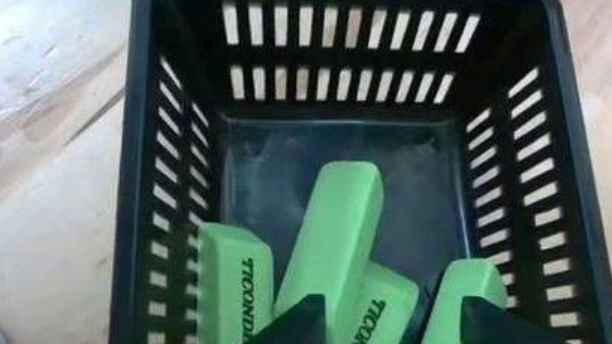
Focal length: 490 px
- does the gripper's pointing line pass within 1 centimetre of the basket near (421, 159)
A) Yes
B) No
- B
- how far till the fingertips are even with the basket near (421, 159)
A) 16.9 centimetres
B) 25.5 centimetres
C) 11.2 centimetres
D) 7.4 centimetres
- D
